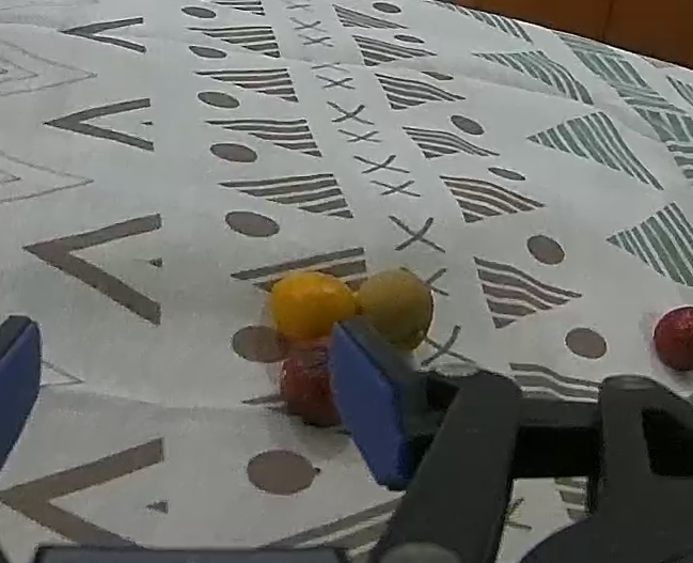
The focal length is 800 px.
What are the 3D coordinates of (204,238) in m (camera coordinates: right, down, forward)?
(-0.047, -0.014, 0.260)

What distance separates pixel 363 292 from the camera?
0.249 meters

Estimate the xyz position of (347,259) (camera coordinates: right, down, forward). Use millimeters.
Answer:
(0, -8, 277)

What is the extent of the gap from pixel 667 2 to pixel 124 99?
0.746 m

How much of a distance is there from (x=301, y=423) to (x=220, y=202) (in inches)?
3.58

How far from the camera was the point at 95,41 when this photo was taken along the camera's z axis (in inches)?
13.82

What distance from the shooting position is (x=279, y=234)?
27.4 cm

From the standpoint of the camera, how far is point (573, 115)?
435 millimetres

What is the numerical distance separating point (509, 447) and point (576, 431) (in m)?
0.016

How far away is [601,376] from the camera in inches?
11.09

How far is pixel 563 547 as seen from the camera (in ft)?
0.223

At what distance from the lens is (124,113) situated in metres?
0.311

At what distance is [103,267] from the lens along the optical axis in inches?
9.40

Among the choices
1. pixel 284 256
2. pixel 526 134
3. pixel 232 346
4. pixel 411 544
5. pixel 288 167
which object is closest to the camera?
pixel 411 544

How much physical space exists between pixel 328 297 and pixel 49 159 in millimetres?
117

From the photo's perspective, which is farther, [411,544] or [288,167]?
[288,167]

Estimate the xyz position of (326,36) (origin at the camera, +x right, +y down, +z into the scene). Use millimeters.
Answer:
(-9, -134, 425)

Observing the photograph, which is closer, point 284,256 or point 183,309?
point 183,309

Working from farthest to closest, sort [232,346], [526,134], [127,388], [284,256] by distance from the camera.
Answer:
[526,134], [284,256], [232,346], [127,388]

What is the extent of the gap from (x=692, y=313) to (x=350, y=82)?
0.200 meters

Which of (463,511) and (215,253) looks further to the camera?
(215,253)

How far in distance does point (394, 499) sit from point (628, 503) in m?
0.148

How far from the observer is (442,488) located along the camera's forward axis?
79 millimetres
